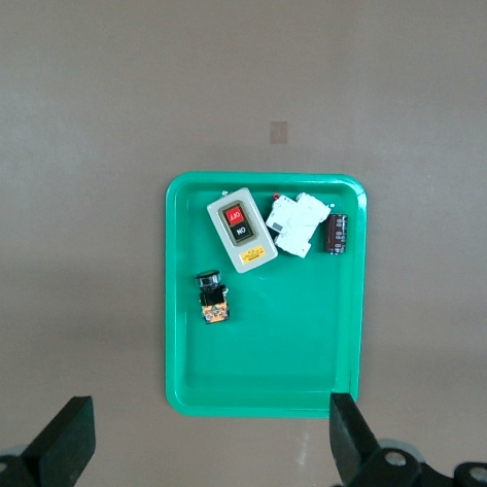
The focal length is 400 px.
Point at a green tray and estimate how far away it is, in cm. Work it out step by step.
Position in the image: (284, 350)
Endpoints: (263, 416), (266, 173)
Apparent span = sqrt((266 - 263)^2 + (416 - 173)^2) = 243 px
Actual span ≈ 33.1 cm
Distance = focal length * actual span / apparent span = 400 * 33.1 / 243 = 54.5 cm
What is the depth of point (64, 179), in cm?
54.2
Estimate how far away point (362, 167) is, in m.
0.542
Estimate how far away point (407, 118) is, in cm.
53.6
